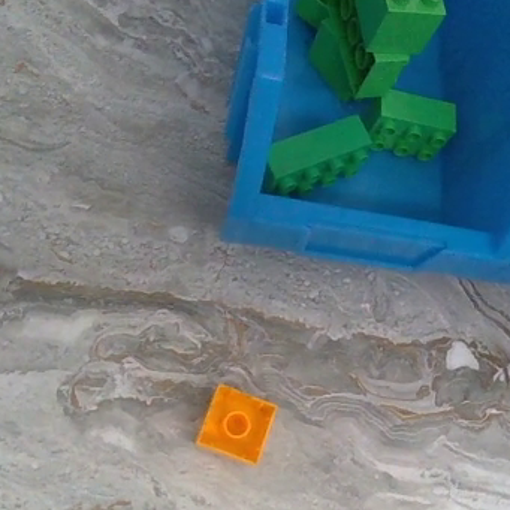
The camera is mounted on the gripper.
Query: If you traced a finger across the picture starting from its left side, would it hit the green lego at pixel (x=320, y=156) after the orange lego at pixel (x=237, y=425)?
Result: Yes.
Query: In a NumPy image array indexed as img[row, col] with row 0 at the top, is the row index of the green lego at pixel (x=320, y=156) smaller than that of the orange lego at pixel (x=237, y=425)?
Result: Yes.
Query: If the green lego at pixel (x=320, y=156) had been mistakenly moved to exactly where the orange lego at pixel (x=237, y=425) is, which way would it need to go back in the image, left or right?
Result: Right.
